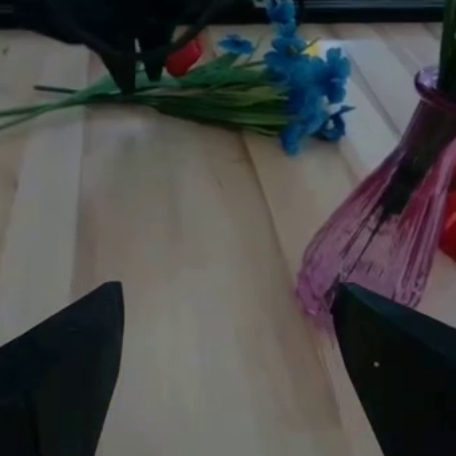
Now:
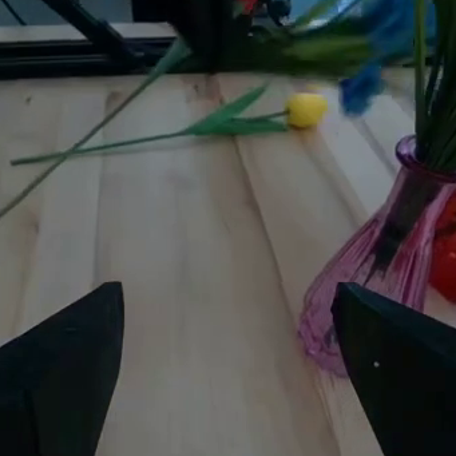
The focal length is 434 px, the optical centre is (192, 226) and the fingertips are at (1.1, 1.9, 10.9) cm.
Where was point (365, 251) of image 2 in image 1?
[372, 201]
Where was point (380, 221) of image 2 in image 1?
[392, 165]
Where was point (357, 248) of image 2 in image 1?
[364, 198]
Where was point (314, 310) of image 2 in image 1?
[315, 267]
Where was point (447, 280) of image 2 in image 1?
[451, 238]
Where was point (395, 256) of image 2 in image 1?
[406, 205]
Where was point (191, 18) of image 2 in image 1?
out of view
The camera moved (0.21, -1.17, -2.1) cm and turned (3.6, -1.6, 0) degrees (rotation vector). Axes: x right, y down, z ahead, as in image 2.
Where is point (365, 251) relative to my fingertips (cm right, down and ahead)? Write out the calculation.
Match in image 1: (372, 201)
Lens distortion: small
Corrected for the turn = (372, 201) rotated by (-3.6, 1.6, 0) degrees = (386, 228)
Parallax in y = 228 − 251 = -23 px
Pixels from centre = 228 − 226 = 2 px
Depth = (focal length × move down − pixels from centre × move ahead) ÷ parallax = (434 × (-1.17) − 2 × (-2.1)) ÷ (-23) = (-507.78 − (-4.2)) ÷ (-23) = -503.58 ÷ (-23) = 21.9 cm
Right of the camera = (x − centre x) × depth ÷ focal length = (365 − 192) × 21.9 ÷ 434 = 8.7 cm
Down from the camera = (y − centre y) × depth ÷ focal length = (251 − 226) × 21.9 ÷ 434 = 1.3 cm
From the fingertips = (right, down, depth) − fingertips = (8.7, 1.3, 21.9) − (1.1, 1.9, 10.9) = (7.6, -0.6, 11.0) cm
Between the fingers? no
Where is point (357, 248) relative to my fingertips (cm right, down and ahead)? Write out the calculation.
Match in image 1: (364, 198)
Lens distortion: small
Corrected for the turn = (364, 198) rotated by (-3.6, 1.6, 0) degrees = (378, 225)
Parallax in y = 225 − 248 = -23 px
Pixels from centre = 225 − 226 = -1 px
Depth = (focal length × move down − pixels from centre × move ahead) ÷ parallax = (434 × (-1.17) − (-1) × (-2.1)) ÷ (-23) = (-507.78 − 2.1) ÷ (-23) = -509.88 ÷ (-23) = 22.2 cm
Right of the camera = (x − centre x) × depth ÷ focal length = (357 − 192) × 22.2 ÷ 434 = 8.4 cm
Down from the camera = (y − centre y) × depth ÷ focal length = (248 − 226) × 22.2 ÷ 434 = 1.1 cm
From the fingertips = (right, down, depth) − fingertips = (8.4, 1.1, 22.2) − (1.1, 1.9, 10.9) = (7.3, -0.8, 11.3) cm
Between the fingers? no
